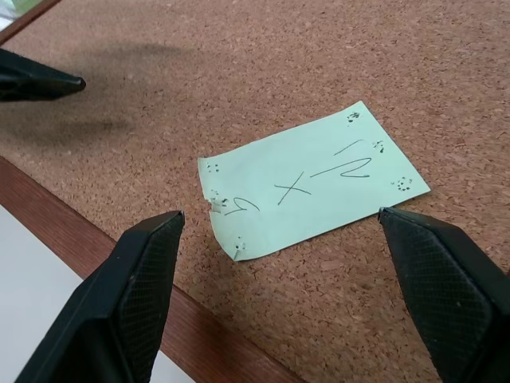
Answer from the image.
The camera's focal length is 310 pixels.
real length of the green note @ 306,187: 3.0 in
the green note @ 306,187 depth value: 4.7 in
